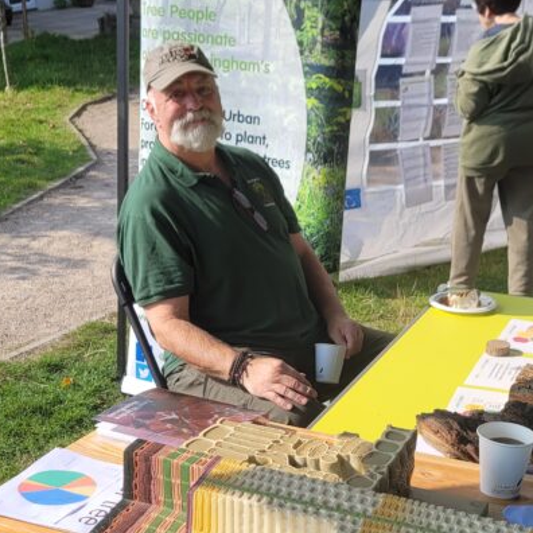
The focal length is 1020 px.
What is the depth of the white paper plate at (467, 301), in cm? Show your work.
Edges: (428, 302), (497, 304)
Physical size: about 23.9 cm
Size in the image = sqrt((497 - 428)^2 + (304 - 302)^2) = 69 px
Depth = focal length * physical size / size in the image = 1020 * 23.9 / 69 = 353.3 cm
